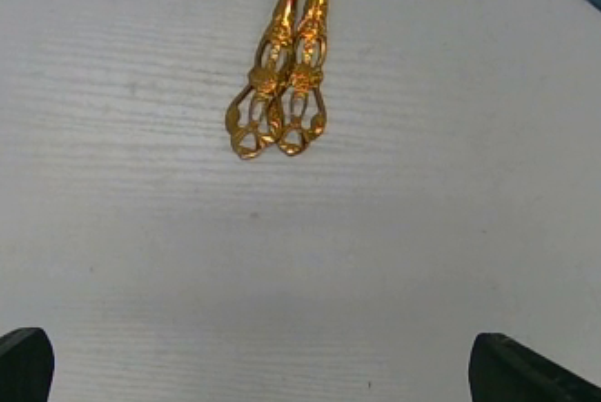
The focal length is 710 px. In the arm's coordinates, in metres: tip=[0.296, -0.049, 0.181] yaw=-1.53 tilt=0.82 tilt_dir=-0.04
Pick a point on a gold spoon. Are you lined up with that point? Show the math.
Gold spoon: pixel (284, 62)
Spot straight below the gripper: (242, 276)
Error right in the image ≈ 0.018 m
Error up in the image ≈ 0.092 m
Image right, in the arm's axes = (cos(yaw), sin(yaw)) = (cos(-1.53), sin(-1.53)) = (0.041, -0.999)
Image up, in the arm's axes = (-sin(yaw), cos(yaw)) = (0.999, 0.041)
Move = error right · image right + error up · image up = 0.018 · (0.041, -0.999) + 0.092 · (0.999, 0.041) = (0.093, -0.014) m
New position = tip + move = (0.296, -0.049) + (0.093, -0.014) = (0.389, -0.063) m
Length of the move = √(0.093² + (-0.014)²) = 0.094 m
Lined up (within 0.02 m)? 0.094 ≥ 0.02, so no
